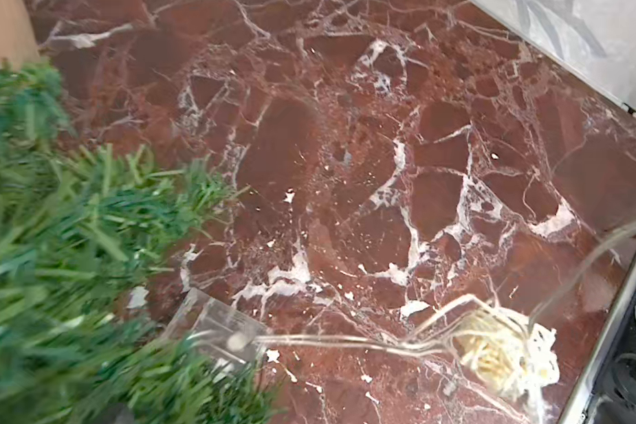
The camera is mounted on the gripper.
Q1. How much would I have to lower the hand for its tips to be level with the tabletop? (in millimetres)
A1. Roughly 311mm

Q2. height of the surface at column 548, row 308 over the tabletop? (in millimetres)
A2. Roughly 0mm

